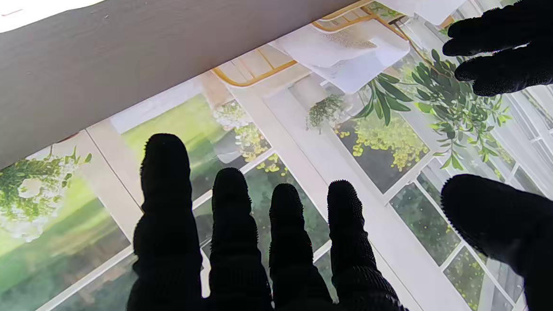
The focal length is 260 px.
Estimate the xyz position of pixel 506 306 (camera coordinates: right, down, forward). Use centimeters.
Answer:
(49.0, 32.4, 54.1)

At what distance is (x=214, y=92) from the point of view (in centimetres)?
52.1

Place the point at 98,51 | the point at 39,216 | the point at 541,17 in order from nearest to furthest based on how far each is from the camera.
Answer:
the point at 541,17 < the point at 98,51 < the point at 39,216

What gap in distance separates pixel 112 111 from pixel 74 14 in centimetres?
24.8

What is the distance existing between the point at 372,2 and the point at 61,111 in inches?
29.27

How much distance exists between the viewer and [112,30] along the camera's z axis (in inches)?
11.24

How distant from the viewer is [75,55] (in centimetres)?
28.6

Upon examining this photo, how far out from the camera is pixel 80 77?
1.067 ft

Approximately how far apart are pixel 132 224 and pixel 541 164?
101.8 centimetres

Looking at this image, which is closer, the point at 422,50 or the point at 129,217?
the point at 129,217

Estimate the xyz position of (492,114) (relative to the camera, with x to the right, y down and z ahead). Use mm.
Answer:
(593, -113, 692)

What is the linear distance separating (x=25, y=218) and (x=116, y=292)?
18.6 cm

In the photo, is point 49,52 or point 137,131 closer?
point 49,52

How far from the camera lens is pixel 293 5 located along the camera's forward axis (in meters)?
0.50

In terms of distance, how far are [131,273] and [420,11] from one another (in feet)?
3.13

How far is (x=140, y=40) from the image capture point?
0.33 meters

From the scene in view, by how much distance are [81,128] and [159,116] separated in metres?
0.12

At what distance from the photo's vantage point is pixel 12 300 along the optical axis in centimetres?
40.4

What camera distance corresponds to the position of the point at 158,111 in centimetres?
49.1

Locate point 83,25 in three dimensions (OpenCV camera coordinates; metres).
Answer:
(-0.191, -0.129, 0.256)

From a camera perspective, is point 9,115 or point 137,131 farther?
point 137,131

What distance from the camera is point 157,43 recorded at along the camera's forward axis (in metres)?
0.36

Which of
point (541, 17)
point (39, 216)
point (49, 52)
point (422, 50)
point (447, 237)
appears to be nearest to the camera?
point (541, 17)
